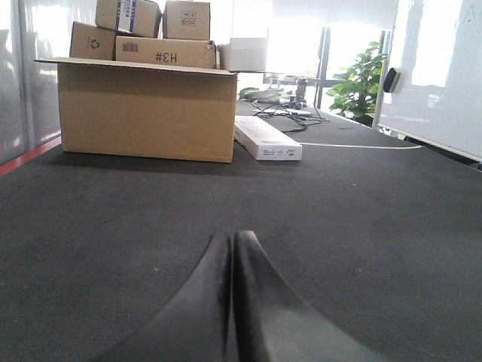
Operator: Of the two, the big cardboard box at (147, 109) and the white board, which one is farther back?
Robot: The white board
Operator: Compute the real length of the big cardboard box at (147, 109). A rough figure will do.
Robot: 17 inches
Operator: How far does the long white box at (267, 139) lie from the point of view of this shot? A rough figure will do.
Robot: 44 inches
